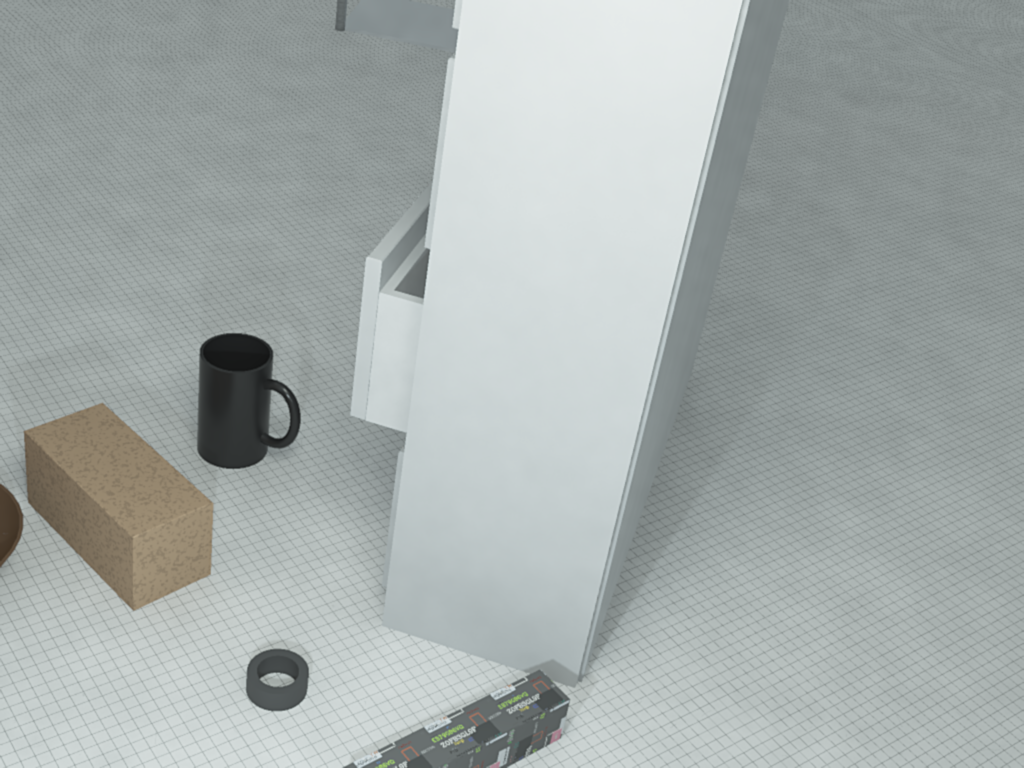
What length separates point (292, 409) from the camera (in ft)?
4.133

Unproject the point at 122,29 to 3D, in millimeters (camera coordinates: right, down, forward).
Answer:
(-578, -526, 2098)

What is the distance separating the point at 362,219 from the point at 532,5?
2.929ft

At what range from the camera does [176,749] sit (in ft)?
3.362

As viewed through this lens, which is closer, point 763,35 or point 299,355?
point 763,35

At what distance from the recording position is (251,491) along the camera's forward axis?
127.4 centimetres

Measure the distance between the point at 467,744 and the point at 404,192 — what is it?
94.0 centimetres

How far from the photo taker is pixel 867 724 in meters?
1.147

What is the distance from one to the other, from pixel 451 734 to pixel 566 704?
0.318 feet

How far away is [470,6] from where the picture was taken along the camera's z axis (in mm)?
864

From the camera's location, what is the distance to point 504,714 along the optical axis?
103.9 centimetres

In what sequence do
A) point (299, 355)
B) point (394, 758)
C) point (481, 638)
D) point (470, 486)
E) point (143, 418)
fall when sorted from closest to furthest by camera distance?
point (394, 758), point (470, 486), point (481, 638), point (143, 418), point (299, 355)

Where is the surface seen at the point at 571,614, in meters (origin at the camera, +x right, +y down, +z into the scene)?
(0.046, 0.178, 1.093)

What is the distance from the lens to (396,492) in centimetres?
111.3

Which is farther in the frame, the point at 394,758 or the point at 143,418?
the point at 143,418

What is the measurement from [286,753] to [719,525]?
486mm

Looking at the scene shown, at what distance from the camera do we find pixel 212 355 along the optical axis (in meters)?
1.285

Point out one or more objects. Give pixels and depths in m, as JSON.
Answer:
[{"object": "box", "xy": [119, 504], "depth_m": 1.115}, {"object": "mug", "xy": [239, 401], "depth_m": 1.254}]
